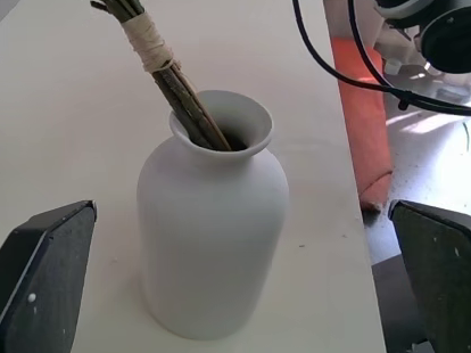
[request] Before I pick it up, is the squat vase wider than 12 cm?
[reply] No
